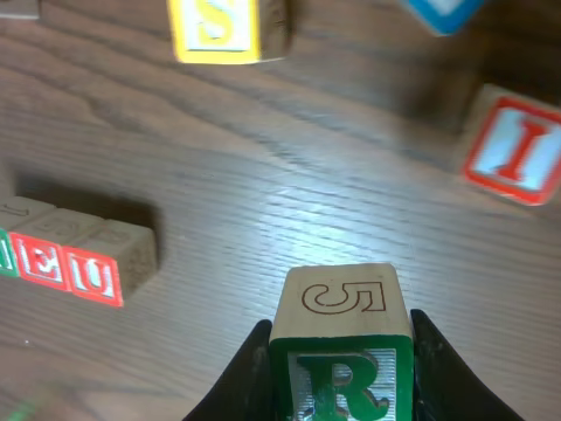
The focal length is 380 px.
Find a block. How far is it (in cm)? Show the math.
Location: (340, 339)
Edge pixels: (270, 342), (411, 342)
Size in pixels = 411 - 270 = 141 px
Physical size ≈ 2.9 cm
Depth = focal length × physical size / size in pixels = 380 × 2.9 / 141 = 7.8 cm
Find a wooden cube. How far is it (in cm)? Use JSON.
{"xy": [109, 256], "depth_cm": 17.9}
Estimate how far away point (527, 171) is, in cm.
12.1
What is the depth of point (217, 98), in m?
0.17
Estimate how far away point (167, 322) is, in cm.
23.1
